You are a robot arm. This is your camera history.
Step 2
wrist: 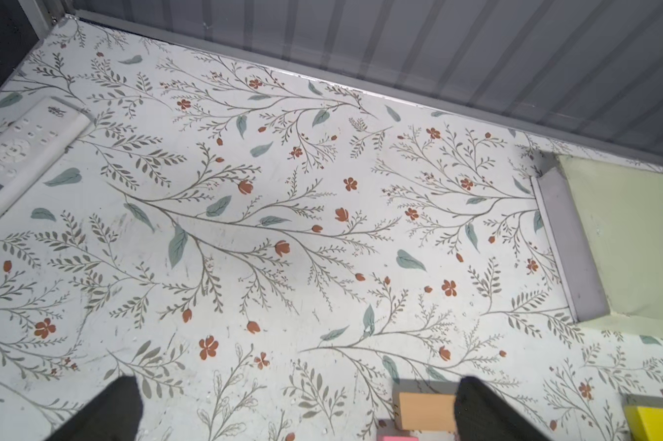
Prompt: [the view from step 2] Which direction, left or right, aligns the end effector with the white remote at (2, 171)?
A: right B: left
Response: B

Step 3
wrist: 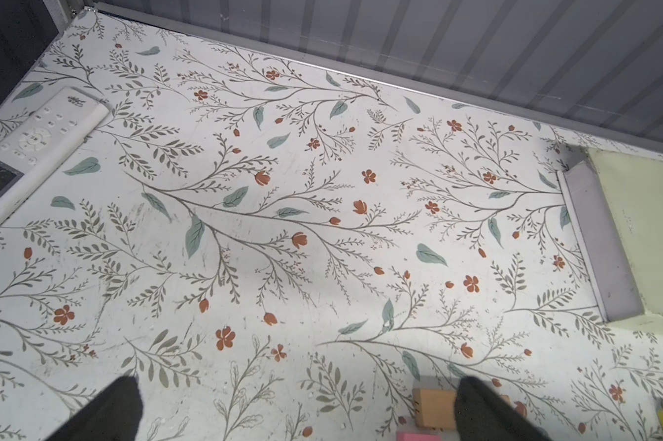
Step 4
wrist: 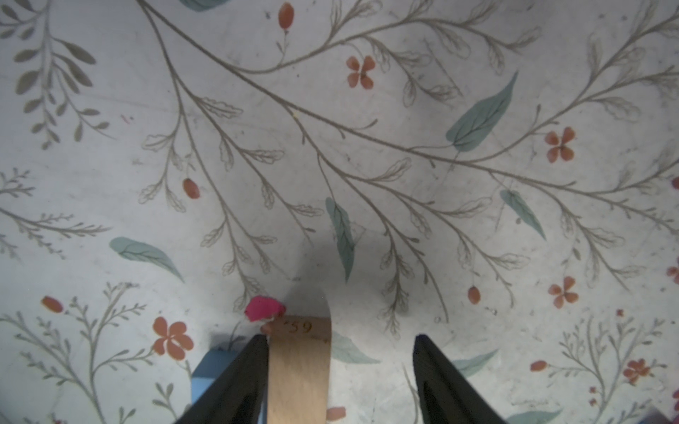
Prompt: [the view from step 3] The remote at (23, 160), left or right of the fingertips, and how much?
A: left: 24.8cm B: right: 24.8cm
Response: A

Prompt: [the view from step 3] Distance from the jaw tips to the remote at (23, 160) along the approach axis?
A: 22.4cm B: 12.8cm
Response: A

